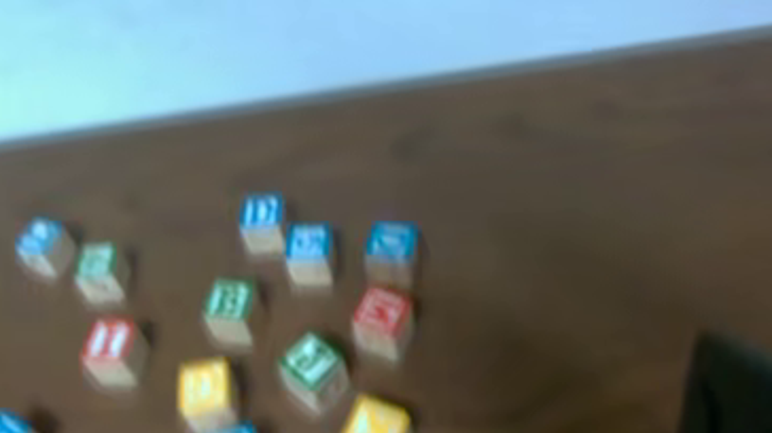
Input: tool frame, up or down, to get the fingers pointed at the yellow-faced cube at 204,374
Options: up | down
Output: down
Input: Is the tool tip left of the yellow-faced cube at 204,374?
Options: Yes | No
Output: No
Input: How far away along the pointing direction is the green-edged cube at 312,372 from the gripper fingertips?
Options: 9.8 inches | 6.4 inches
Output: 9.8 inches
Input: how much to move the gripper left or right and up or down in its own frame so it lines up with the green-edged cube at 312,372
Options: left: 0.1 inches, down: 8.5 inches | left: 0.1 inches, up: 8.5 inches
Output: left: 0.1 inches, down: 8.5 inches
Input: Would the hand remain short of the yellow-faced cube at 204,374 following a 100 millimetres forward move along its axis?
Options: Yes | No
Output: Yes
